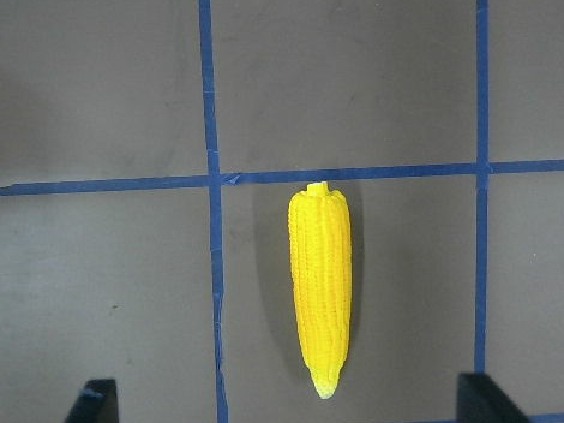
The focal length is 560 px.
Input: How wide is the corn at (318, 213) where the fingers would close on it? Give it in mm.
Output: 47 millimeters
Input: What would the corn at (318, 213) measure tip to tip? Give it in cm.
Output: 18.7 centimeters
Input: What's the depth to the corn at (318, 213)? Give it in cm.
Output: 44.8 centimeters
